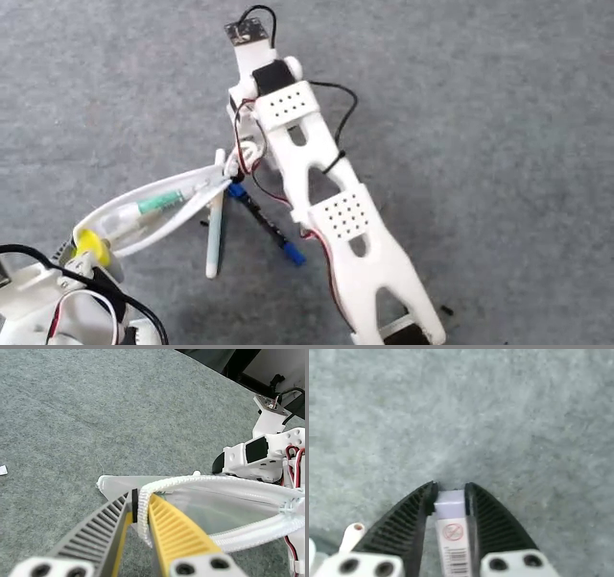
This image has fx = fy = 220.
How long would a straight line from the pouch at 224,515 to the spot at 80,453 be, in cm? 22.1cm
the pouch at 224,515 further from lens than the spot at 115,518
Reply YES or NO. YES
What's the distance between the spot at 86,553 and the spot at 48,546, in cm? 20.6cm
how far apart the spot at 115,518 and the spot at 24,538
[cm] 20.1cm
Given the spot at 169,425 and the spot at 24,538, return the one closer to the camera. the spot at 24,538
